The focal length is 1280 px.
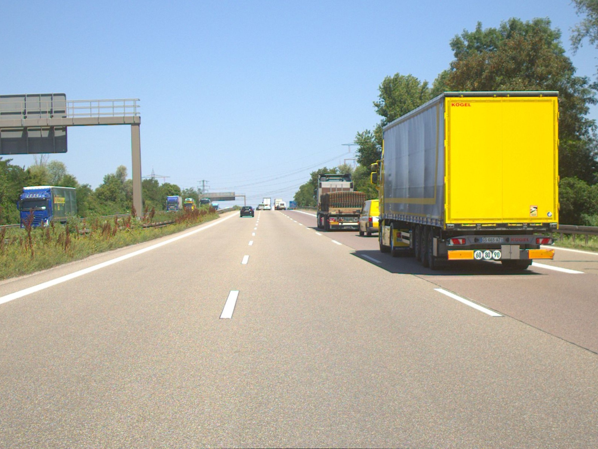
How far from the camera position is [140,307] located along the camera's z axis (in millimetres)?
20047

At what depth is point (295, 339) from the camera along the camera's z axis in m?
15.0

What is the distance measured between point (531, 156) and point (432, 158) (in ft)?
18.4

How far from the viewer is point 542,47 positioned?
68.9m

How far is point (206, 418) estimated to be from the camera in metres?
9.39

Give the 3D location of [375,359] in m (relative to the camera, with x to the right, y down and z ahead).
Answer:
(0.77, 1.35, 12.97)

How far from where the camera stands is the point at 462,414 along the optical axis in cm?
962

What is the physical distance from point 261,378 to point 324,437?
9.66ft

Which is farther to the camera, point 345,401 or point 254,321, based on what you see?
point 254,321

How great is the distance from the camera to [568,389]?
35.5 ft

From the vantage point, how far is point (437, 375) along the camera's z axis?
11793 mm

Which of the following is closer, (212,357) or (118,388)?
(118,388)

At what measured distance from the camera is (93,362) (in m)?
12.8

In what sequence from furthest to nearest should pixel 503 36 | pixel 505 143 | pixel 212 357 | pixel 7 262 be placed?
pixel 503 36, pixel 7 262, pixel 505 143, pixel 212 357

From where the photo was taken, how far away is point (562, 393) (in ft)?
34.8

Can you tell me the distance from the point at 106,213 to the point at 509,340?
3859 cm

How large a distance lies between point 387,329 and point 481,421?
6.91m

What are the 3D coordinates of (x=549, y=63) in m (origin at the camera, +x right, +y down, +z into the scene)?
(13.80, -8.77, 70.35)

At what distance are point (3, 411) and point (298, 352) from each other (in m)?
4.63

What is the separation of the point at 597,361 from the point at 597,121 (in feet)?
196

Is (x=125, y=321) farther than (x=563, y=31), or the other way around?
(x=563, y=31)

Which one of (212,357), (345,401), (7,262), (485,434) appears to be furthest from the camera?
(7,262)

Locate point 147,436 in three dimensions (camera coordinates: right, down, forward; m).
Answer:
(-1.03, 1.43, 8.69)
